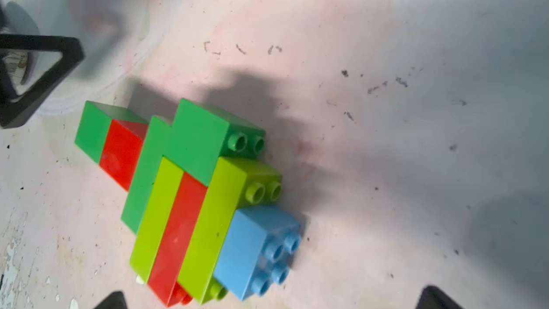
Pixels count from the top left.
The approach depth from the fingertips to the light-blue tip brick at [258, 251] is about 2.6 centimeters.
